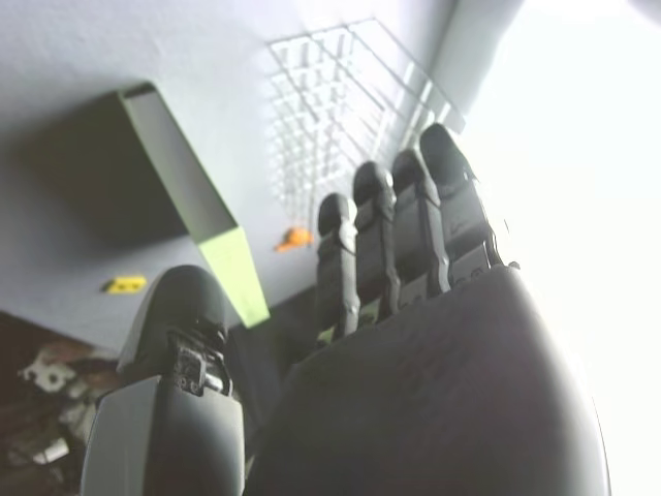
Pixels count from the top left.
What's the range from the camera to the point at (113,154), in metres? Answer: 0.269
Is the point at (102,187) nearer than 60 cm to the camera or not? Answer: Yes
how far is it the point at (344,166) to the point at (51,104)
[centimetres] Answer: 30.3
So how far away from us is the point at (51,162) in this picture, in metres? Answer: 0.248
